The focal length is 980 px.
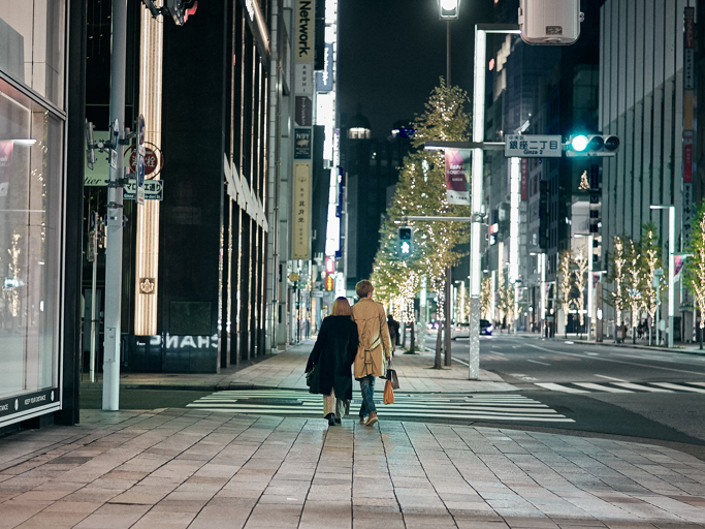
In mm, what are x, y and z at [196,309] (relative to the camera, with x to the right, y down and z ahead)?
(-3737, 1077, 23399)

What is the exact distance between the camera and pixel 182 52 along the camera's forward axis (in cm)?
2397

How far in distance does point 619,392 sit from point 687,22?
204 feet

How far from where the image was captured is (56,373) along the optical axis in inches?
475

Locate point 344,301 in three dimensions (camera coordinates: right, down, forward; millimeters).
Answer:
(-114, 503, 13429)

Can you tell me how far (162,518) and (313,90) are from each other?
1827 inches

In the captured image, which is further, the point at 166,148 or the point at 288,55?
the point at 288,55

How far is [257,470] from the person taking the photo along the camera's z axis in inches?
351

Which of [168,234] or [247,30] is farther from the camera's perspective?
[247,30]

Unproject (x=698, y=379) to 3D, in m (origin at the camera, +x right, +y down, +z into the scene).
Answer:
(9.05, 3.02, 25.80)

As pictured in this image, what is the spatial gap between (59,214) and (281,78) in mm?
35815

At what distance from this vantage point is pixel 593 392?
69.6 ft

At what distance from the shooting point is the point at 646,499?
804 centimetres

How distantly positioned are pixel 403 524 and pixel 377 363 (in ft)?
23.0

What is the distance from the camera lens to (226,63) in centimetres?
2437

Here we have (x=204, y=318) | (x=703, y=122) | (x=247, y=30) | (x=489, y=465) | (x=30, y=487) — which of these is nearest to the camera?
(x=30, y=487)

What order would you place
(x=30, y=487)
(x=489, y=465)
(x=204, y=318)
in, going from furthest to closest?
(x=204, y=318), (x=489, y=465), (x=30, y=487)

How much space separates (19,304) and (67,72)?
3.11 metres

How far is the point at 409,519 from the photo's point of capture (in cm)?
680

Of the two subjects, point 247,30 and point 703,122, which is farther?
point 703,122

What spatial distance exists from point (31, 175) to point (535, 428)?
7522mm

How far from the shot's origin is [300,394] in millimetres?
19084

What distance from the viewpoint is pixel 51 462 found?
29.6 feet
